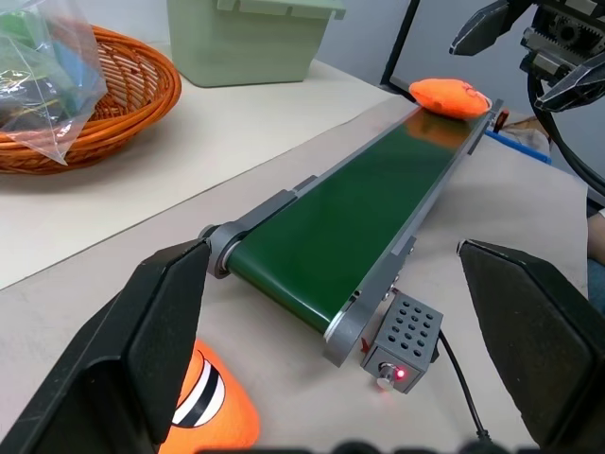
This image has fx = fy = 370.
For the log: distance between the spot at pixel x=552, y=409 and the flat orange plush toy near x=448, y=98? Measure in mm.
533
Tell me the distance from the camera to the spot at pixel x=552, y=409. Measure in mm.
66
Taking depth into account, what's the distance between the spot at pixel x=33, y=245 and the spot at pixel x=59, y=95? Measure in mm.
116
